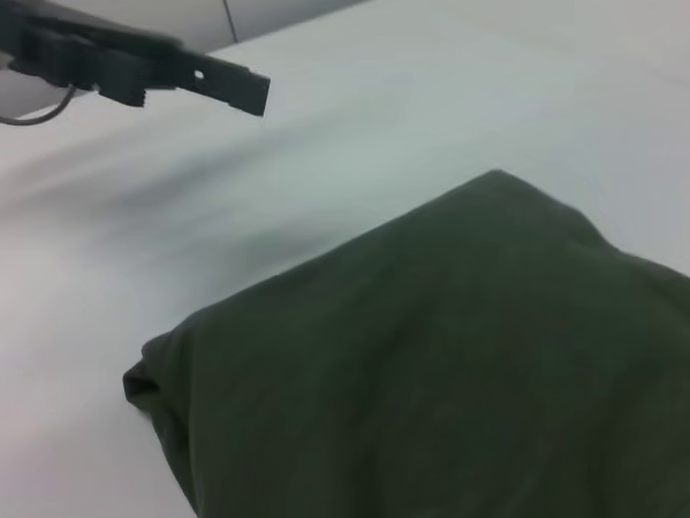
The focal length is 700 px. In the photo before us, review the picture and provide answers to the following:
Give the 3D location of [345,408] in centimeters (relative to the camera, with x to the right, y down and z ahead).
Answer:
(0.0, 6.0, 28.3)

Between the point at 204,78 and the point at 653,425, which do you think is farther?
the point at 204,78

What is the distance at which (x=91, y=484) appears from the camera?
0.33 metres

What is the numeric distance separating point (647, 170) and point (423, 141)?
0.17 metres

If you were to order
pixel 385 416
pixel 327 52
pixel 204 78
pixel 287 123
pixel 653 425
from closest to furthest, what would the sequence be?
1. pixel 653 425
2. pixel 385 416
3. pixel 204 78
4. pixel 287 123
5. pixel 327 52

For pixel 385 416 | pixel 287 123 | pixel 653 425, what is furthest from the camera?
pixel 287 123

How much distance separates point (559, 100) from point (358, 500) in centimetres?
39.9

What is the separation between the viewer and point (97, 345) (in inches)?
16.30

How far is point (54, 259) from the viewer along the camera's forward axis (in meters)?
0.51

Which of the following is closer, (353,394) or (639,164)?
(353,394)

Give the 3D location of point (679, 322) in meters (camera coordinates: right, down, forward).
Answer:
(0.128, 0.024, 0.267)

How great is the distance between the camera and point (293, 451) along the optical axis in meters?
0.27

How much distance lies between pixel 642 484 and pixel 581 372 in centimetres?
5.0

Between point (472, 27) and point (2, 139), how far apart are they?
1.616 ft

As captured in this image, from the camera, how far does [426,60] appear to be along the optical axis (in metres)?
0.68

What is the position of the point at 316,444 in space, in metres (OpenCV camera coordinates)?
(-0.011, 0.072, 0.271)

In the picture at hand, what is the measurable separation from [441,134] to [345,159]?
7.8cm

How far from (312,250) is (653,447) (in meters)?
0.26

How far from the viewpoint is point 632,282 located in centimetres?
29.0

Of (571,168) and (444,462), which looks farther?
(571,168)

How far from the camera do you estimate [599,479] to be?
22.6cm

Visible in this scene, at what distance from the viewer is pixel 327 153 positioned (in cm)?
55.7

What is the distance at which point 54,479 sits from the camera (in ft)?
1.09
